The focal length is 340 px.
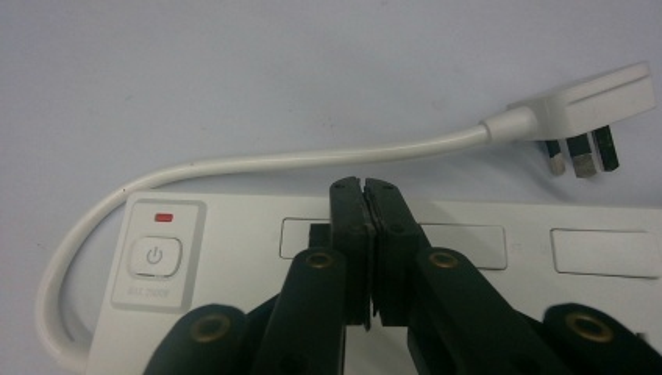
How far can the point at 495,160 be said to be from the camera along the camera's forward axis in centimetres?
14.3

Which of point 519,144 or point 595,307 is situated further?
point 519,144

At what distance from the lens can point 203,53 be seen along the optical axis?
0.179 meters

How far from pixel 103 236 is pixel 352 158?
117 mm

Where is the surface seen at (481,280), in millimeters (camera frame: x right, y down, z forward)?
(29, 18, 65)

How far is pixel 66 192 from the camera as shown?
0.161m

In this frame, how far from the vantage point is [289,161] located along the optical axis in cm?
13.7

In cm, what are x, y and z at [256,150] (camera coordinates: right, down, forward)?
(-3.4, -1.7, 15.7)

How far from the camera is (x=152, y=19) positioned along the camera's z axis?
19.0cm

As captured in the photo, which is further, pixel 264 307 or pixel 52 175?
pixel 52 175

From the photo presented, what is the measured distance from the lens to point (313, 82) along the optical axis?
166mm

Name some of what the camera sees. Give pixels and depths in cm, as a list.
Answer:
- loose three-pin plug (583, 100): 10.9 cm
- power button (155, 255): 11.9 cm

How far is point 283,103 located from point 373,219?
0.099 m

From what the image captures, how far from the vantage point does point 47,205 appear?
16.0cm

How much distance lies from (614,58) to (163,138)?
213mm

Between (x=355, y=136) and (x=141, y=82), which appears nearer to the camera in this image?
(x=355, y=136)

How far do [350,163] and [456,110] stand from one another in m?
0.058

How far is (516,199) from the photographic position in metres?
0.137
